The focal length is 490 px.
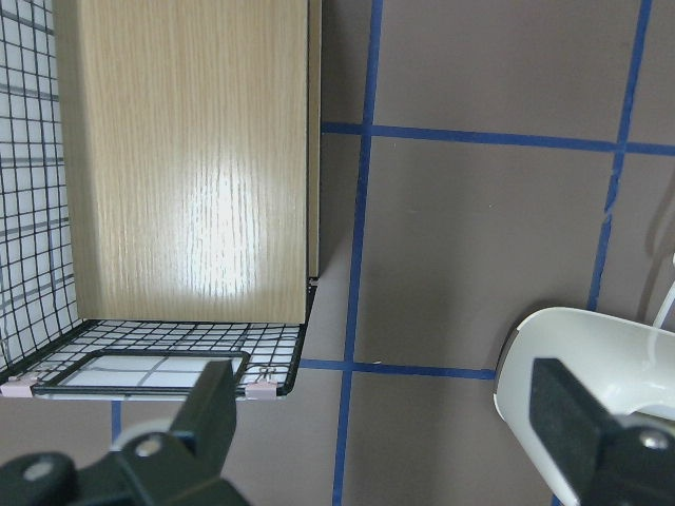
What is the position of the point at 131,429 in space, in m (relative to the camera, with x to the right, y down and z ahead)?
(-0.215, 0.182, 0.498)

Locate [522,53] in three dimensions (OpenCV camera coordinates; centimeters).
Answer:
(16.9, -18.7, 45.7)

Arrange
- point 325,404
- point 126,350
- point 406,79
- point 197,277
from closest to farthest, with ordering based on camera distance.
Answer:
point 126,350 → point 197,277 → point 406,79 → point 325,404

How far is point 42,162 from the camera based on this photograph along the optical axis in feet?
1.354

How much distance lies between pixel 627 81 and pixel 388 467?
448 millimetres

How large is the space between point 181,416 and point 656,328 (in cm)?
50.9

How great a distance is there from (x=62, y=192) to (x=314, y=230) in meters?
0.226

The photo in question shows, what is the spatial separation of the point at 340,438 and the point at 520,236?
0.274 m

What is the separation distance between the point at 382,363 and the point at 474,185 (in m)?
0.199

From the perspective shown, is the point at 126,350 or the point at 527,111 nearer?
the point at 126,350

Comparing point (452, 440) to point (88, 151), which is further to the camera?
point (452, 440)

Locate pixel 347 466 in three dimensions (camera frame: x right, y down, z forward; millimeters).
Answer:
(6, 224, 508)

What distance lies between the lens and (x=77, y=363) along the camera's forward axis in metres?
0.343

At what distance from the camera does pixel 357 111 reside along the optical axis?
461 mm

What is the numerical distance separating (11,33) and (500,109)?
0.416m

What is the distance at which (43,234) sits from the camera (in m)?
0.416

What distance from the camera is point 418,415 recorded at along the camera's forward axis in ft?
1.645

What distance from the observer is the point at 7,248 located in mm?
381

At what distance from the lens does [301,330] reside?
0.409 metres

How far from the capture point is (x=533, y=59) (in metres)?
0.458

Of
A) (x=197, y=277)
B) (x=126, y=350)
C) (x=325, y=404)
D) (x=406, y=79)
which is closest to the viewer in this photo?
(x=126, y=350)

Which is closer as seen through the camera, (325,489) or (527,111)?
(527,111)

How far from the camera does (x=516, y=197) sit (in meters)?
0.474
